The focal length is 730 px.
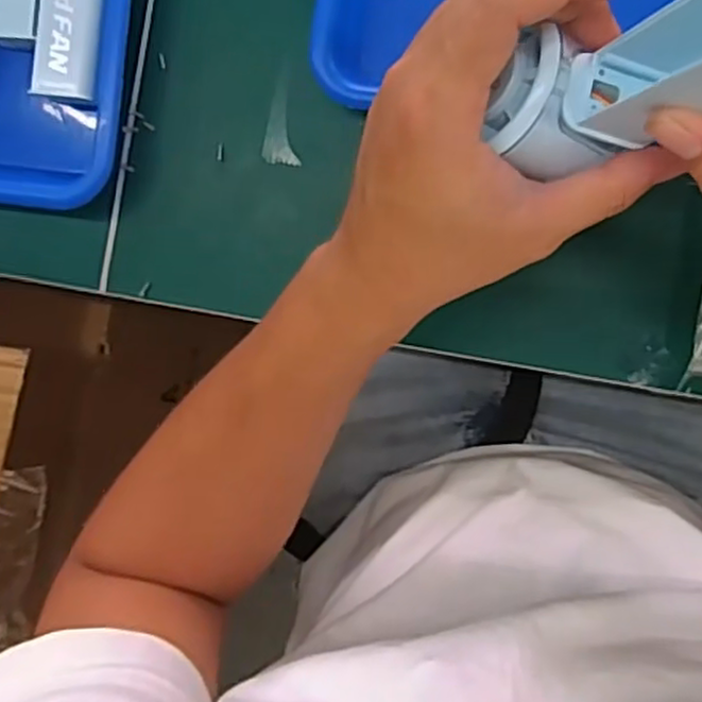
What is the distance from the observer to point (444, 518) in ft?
1.347

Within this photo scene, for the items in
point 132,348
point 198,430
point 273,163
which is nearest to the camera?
point 198,430

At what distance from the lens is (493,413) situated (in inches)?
19.44

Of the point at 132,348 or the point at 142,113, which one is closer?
the point at 142,113

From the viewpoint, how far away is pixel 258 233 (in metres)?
0.396

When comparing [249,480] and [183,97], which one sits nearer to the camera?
[249,480]

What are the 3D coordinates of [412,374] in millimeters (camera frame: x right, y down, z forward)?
(46, 15, 534)

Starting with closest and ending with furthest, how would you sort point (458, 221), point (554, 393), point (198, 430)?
point (458, 221) → point (198, 430) → point (554, 393)

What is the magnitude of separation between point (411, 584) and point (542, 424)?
0.166 meters

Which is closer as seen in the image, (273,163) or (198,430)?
(198,430)

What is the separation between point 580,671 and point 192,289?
262 mm

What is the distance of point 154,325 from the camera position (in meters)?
0.774

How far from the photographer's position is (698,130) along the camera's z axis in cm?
19.2

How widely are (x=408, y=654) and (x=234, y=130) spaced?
26.9 centimetres

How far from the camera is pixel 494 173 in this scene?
0.233 metres

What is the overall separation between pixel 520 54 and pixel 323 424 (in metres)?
0.178

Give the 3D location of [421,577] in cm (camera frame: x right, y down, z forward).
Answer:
(3.6, 10.9, 38.0)

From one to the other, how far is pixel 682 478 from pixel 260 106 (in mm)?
359

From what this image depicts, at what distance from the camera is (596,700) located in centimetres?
28.3

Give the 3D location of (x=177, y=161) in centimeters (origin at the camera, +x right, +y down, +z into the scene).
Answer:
(-9.5, -10.6, 40.3)

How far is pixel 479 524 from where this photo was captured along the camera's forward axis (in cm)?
39.5

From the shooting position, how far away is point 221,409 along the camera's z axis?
0.328 metres

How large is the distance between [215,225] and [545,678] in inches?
10.51
